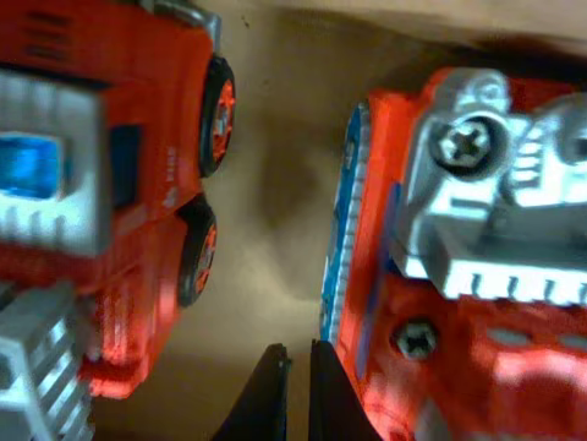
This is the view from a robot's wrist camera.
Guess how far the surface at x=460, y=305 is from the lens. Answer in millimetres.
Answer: The depth is 80 mm.
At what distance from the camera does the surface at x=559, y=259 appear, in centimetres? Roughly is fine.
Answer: I'd estimate 7 cm.
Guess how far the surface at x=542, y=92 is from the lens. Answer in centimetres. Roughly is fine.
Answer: The camera is 9 cm from the surface at x=542, y=92.
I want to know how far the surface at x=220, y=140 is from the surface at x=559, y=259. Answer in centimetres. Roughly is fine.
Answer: About 8 cm, straight-line.
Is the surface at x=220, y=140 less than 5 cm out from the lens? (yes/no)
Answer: No.
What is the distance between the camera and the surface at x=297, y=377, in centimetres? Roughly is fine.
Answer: Looks like 16 cm.
